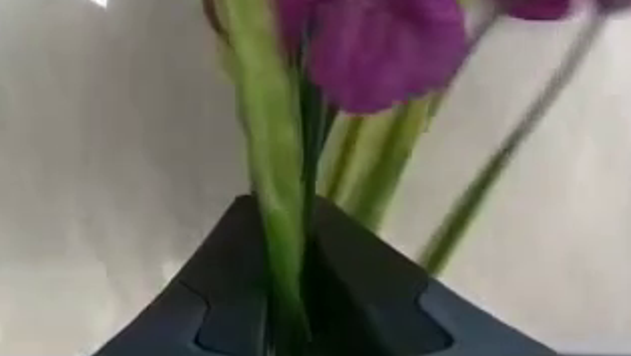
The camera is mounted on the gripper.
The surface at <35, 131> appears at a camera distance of 127 millimetres.
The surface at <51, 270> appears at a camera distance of 134 millimetres.
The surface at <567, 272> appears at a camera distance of 154 millimetres.
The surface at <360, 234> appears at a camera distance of 90 millimetres.
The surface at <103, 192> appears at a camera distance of 132 millimetres.
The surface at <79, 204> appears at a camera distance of 132 millimetres.
